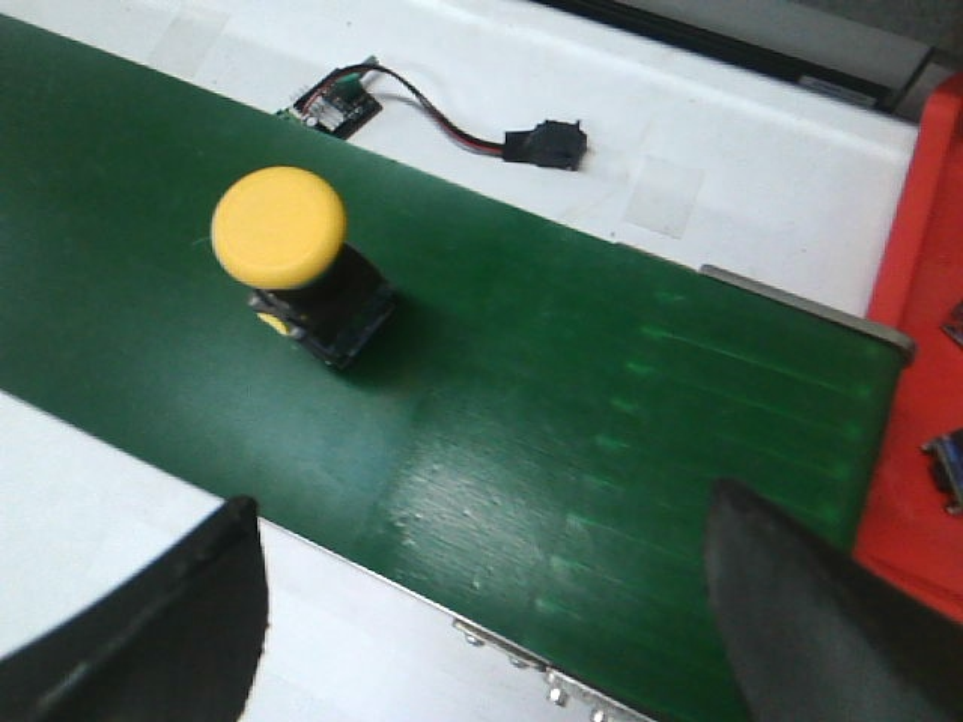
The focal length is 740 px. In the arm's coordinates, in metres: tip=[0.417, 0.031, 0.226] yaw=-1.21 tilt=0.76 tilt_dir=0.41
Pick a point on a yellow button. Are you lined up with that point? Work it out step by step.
Yellow button: pixel (279, 226)
Where the gripper would land if lowered straight down: (512, 604)
Gap right in the image ≈ -0.058 m
Gap up in the image ≈ 0.091 m
Image right, in the arm's axes = (cos(yaw), sin(yaw)) = (cos(-1.21), sin(-1.21)) = (0.353, -0.936)
Image up, in the arm's axes = (-sin(yaw), cos(yaw)) = (0.936, 0.353)
Move = gap right * image right + gap up * image up = -0.058 * (0.353, -0.936) + 0.091 * (0.936, 0.353) = (0.065, 0.086) m
Goal = tip + move = (0.417, 0.031) + (0.065, 0.086) = (0.482, 0.117) m
Length of the move = sqrt(0.065^2 + 0.086^2) = 0.108 m
Lined up (within 0.02 m)? 0.108 >= 0.02, so no
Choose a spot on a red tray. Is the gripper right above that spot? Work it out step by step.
Red tray: pixel (911, 542)
Where the gripper would land if lowered straight down: (512, 604)
Gap right in the image ≈ 0.161 m
Gap up in the image ≈ 0.026 m
Image right, in the arm's axes = (cos(yaw), sin(yaw)) = (cos(-1.21), sin(-1.21)) = (0.353, -0.936)
Image up, in the arm's axes = (-sin(yaw), cos(yaw)) = (0.936, 0.353)
Move = gap right * image right + gap up * image up = 0.161 * (0.353, -0.936) + 0.026 * (0.936, 0.353) = (0.081, -0.142) m
Goal = tip + move = (0.417, 0.031) + (0.081, -0.142) = (0.498, -0.111) m
Length of the move = sqrt(0.081^2 + (-0.142)^2) = 0.163 m
Lined up (within 0.02 m)? 0.163 >= 0.02, so no
